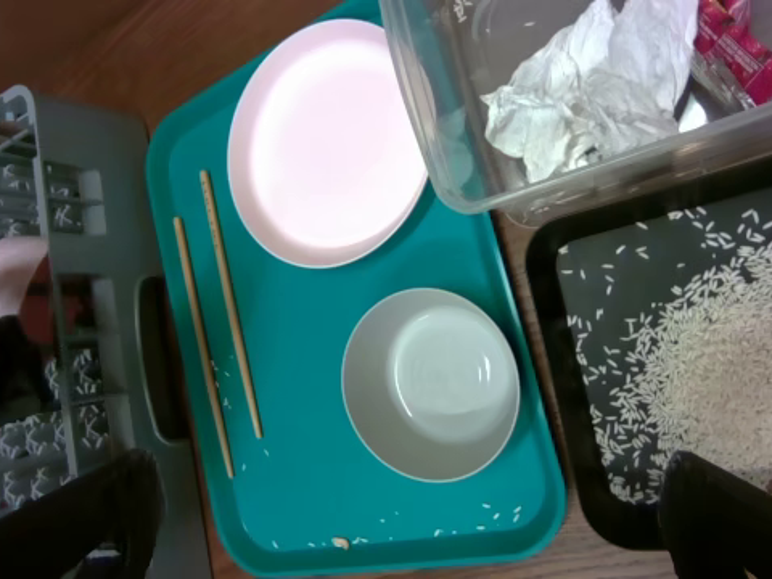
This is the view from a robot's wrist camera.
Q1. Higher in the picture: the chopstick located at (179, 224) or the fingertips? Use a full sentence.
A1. In the picture, the chopstick located at (179, 224) appears higher than the fingertips.

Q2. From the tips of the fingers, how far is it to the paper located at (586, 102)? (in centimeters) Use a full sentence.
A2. The distance from the fingertips to the paper located at (586, 102) is 24.0 cm.

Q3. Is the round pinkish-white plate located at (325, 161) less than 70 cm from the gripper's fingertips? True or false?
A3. True.

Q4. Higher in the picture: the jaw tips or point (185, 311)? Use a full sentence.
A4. Point (185, 311) is higher in the picture.

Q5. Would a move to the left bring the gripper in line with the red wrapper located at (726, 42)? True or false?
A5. False.

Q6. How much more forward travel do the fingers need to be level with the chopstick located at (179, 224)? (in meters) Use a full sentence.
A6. Along where the gripper points, the separation between its tips and the chopstick located at (179, 224) is 0.387 m.

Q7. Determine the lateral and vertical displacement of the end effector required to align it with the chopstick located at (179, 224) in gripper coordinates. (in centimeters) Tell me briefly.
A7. Move 21.4 cm left and 7.5 cm down.

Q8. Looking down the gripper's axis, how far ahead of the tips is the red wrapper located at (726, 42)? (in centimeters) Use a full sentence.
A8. The remaining forward travel before the fingers are even with the red wrapper located at (726, 42) is 21.8 cm.

